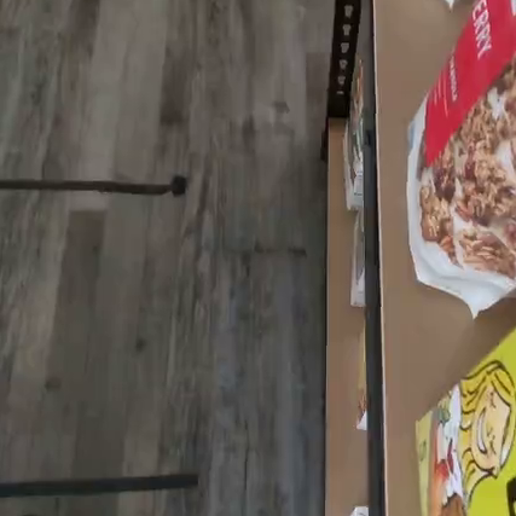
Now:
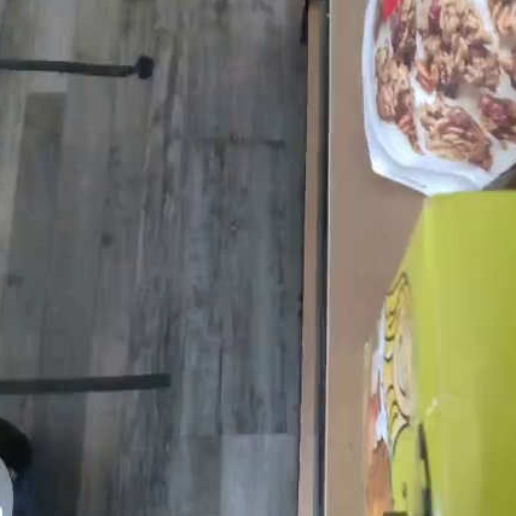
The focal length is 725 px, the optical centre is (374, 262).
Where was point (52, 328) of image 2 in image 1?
[87, 429]
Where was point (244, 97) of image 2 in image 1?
[269, 210]
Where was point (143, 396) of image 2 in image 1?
[171, 495]
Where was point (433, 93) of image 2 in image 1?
[469, 222]
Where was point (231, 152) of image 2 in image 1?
[256, 261]
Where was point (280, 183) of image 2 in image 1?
[302, 288]
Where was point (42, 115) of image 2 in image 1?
[84, 230]
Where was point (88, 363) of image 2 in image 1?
[120, 463]
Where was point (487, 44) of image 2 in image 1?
[512, 189]
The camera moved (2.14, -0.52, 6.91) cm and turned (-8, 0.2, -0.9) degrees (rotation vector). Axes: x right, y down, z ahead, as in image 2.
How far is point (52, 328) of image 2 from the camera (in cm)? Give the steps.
Match in image 1: (87, 429)
Lens distortion: small
Without the rotation = (87, 429) rotated by (8, -0.2, 0.9) degrees = (89, 321)
Parallax in x = 89 − 52 = 37 px
Pixels from centre = 89 − 374 = -285 px
Depth = (focal length × move right − pixels from centre × move ahead) / parallax = (725 × 2.14 − (-285) × 6.91) / 37 = (1551.5 − (-1969.35)) / 37 = 3520.85 / 37 = 95.2 cm
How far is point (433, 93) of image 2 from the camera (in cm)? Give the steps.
Match in image 1: (469, 222)
Lens distortion: small
Without the rotation = (469, 222) rotated by (8, -0.2, 0.9) degrees = (470, 121)
Parallax in x = 470 − 433 = 37 px
Pixels from centre = 470 − 374 = 96 px
Depth = (focal length × move right − pixels from centre × move ahead) / parallax = (725 × 2.14 − 96 × 6.91) / 37 = (1551.5 − 663.36) / 37 = 888.14 / 37 = 24.0 cm
